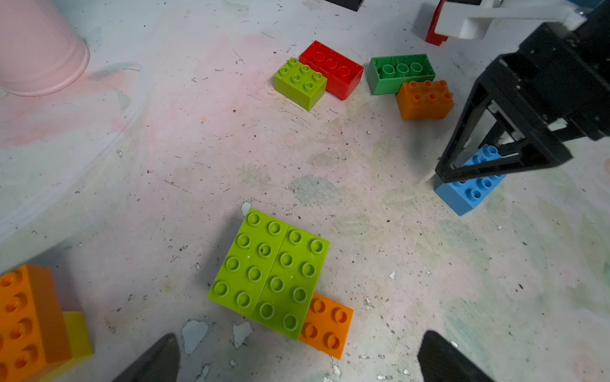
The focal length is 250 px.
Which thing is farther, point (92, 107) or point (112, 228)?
point (92, 107)

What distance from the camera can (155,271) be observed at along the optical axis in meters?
0.195

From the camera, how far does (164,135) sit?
0.243m

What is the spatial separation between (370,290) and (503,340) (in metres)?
0.106

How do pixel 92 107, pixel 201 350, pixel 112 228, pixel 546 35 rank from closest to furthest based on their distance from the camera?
pixel 546 35
pixel 201 350
pixel 112 228
pixel 92 107

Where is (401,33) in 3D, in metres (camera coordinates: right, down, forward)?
(0.123, -0.187, 0.320)

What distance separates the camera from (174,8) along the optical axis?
31.7 cm

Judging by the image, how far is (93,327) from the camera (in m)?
0.177

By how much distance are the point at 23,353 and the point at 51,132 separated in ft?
0.646

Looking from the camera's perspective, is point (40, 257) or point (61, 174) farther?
point (61, 174)

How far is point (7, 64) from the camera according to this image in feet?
0.738

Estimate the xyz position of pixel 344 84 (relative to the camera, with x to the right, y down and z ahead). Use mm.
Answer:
(39, -100, 252)

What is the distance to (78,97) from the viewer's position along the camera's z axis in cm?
25.6

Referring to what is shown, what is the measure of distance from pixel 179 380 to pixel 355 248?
0.519ft

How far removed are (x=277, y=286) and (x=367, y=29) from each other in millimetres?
313

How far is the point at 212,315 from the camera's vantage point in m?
0.185

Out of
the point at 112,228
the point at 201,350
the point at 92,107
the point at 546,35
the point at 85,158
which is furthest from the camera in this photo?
the point at 92,107

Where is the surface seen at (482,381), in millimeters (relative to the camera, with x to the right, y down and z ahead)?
(48, 48, 67)

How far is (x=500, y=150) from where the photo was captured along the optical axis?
0.222 metres

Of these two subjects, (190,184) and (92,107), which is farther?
(92,107)

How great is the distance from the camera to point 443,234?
22.0 centimetres

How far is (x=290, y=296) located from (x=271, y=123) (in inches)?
6.42

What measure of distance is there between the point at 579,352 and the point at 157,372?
29.0 centimetres
